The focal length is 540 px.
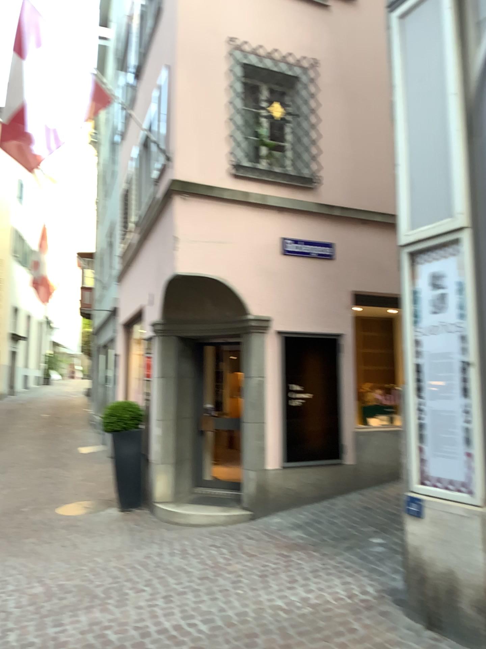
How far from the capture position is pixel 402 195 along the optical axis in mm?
3527

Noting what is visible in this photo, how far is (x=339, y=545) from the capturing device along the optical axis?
475cm

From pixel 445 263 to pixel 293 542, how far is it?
9.60ft

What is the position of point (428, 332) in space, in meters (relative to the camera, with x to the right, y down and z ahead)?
(1.18, 0.09, 3.39)

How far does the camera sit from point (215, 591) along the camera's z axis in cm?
380

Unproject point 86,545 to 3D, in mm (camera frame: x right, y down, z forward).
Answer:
(-1425, 2076, 4895)

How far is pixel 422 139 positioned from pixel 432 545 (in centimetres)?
253

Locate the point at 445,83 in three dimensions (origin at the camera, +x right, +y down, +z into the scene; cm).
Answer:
(127, -146, 335)

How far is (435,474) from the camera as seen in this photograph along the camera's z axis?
3.31m

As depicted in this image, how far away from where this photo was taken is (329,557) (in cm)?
441

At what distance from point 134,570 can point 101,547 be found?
705 millimetres

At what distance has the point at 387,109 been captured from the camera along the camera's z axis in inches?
190

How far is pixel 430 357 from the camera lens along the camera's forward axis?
338 centimetres

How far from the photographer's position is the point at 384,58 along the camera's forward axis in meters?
4.57

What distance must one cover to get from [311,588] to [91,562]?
186cm

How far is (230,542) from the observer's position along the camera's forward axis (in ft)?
16.1
